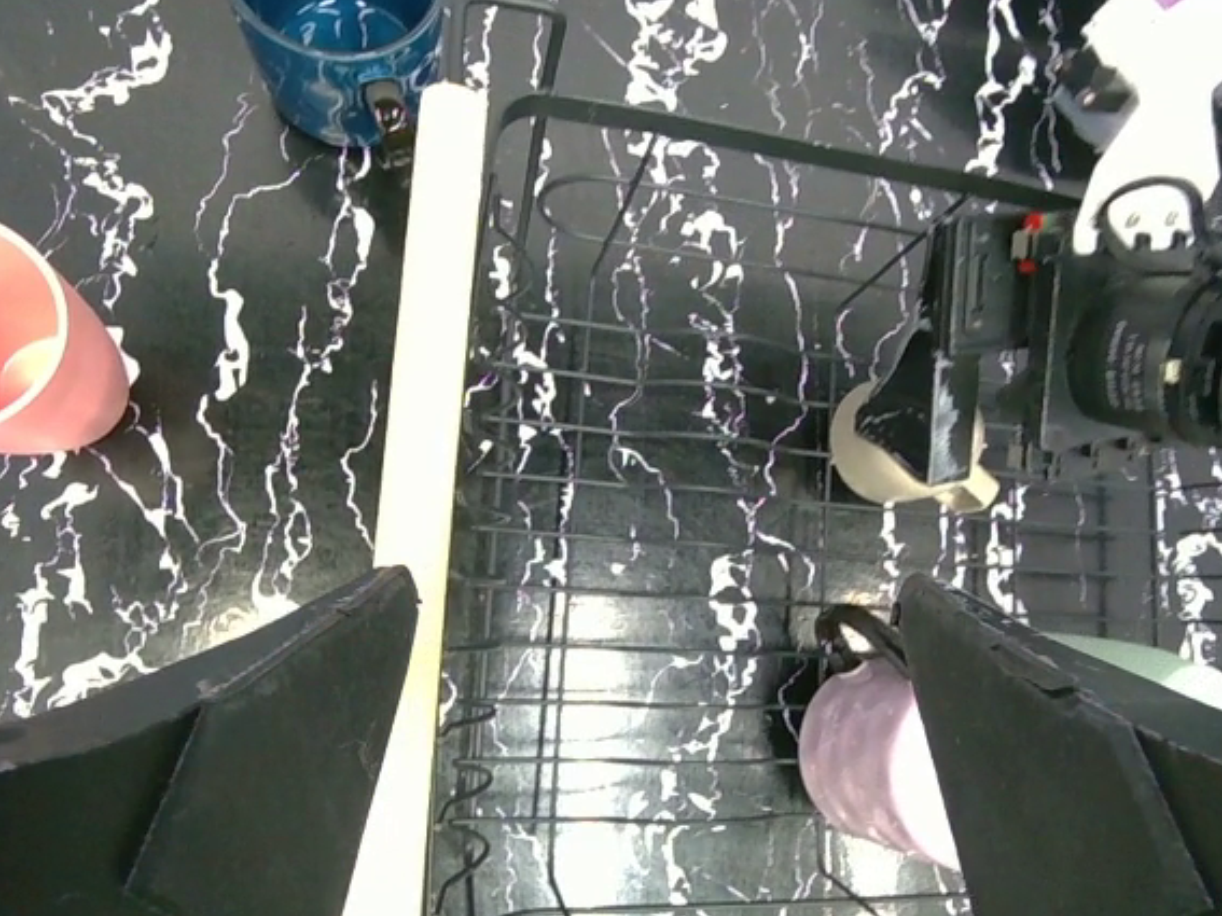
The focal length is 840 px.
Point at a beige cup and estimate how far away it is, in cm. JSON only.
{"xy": [876, 475], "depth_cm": 41.2}
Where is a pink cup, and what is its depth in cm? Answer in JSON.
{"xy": [52, 376], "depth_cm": 28.5}
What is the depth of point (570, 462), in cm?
42.9
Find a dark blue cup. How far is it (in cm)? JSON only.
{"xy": [339, 31], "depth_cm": 41.9}
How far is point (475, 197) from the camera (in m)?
0.234
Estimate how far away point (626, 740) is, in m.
0.419
